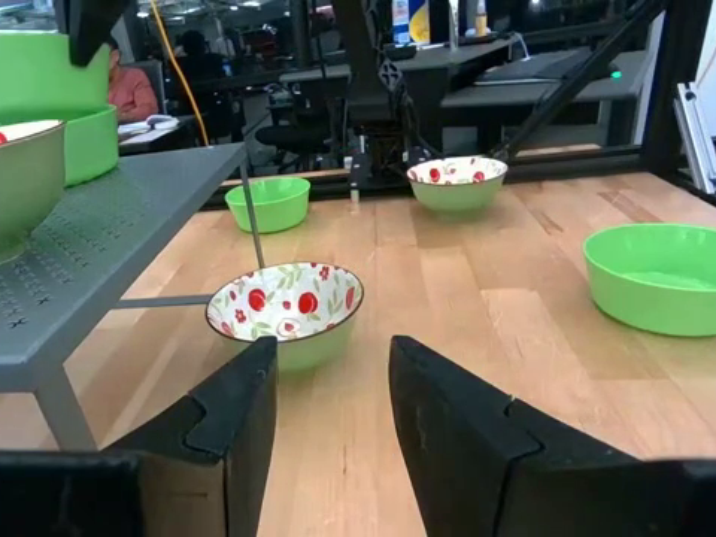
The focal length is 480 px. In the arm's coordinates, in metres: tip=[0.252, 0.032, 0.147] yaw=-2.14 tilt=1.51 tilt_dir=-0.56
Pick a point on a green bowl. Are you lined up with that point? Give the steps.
Green bowl: at (677, 275)
Spot straight below the gripper: below the image
Gap right in the image ≈ 0.303 m
Gap up in the image ≈ 0.283 m
Image right, in the arm's axes = (cos(yaw), sin(yaw)) = (cos(-2.14), sin(-2.14)) = (-0.539, -0.842)
Image up, in the arm's axes = (-sin(yaw), cos(yaw)) = (0.842, -0.539)
Move = gap right * image right + gap up * image up = 0.303 * (-0.539, -0.842) + 0.283 * (0.842, -0.539) = (0.075, -0.408) m
Goal = tip + move = (0.252, 0.032) + (0.075, -0.408) = (0.327, -0.376) m
Length of the move = sqrt(0.075^2 + (-0.408)^2) = 0.415 m
Lined up (within 0.02 m)? 0.415 >= 0.02, so no
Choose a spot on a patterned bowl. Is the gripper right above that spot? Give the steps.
Patterned bowl: at (293, 300)
Spot straight below the gripper: below the image
Gap right in the image ≈ -0.027 m
Gap up in the image ≈ 0.289 m
Image right, in the arm's axes = (cos(yaw), sin(yaw)) = (cos(-2.14), sin(-2.14)) = (-0.539, -0.842)
Image up, in the arm's axes = (-sin(yaw), cos(yaw)) = (0.842, -0.539)
Move = gap right * image right + gap up * image up = -0.027 * (-0.539, -0.842) + 0.289 * (0.842, -0.539) = (0.258, -0.133) m
Goal = tip + move = (0.252, 0.032) + (0.258, -0.133) = (0.510, -0.101) m
Length of the move = sqrt(0.258^2 + (-0.133)^2) = 0.290 m
Lined up (within 0.02 m)? 0.290 >= 0.02, so no
